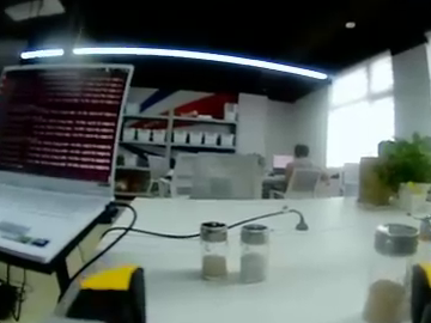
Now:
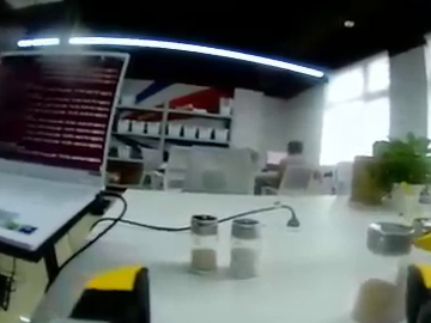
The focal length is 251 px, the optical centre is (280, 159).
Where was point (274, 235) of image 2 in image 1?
[283, 239]
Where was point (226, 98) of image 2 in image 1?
[231, 104]
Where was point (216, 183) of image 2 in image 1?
[223, 189]
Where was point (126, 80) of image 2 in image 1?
[130, 90]
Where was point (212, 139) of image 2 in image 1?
[218, 145]
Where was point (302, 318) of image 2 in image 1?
[311, 320]
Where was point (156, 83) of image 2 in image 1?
[160, 91]
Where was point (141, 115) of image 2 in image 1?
[147, 123]
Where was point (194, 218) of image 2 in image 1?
[203, 225]
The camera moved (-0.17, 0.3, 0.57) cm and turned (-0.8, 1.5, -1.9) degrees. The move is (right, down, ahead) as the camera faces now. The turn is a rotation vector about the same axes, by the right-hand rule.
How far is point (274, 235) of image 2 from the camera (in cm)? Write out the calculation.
In image 1: (283, 239)
Lens distortion: small
Without the rotation = (283, 239) rotated by (0.8, -1.5, 1.9) degrees = (274, 235)
Parallax in x = 274 - 274 = 0 px, too small to triangulate
Depth by eye: about 62.2 cm
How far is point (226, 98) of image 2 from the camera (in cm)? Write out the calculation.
In image 1: (231, 104)
Lens distortion: small
Without the rotation = (231, 104) rotated by (0.8, -1.5, 1.9) degrees = (226, 98)
Parallax in x = 226 - 226 = 0 px, too small to triangulate
Depth by eye: about 527.4 cm
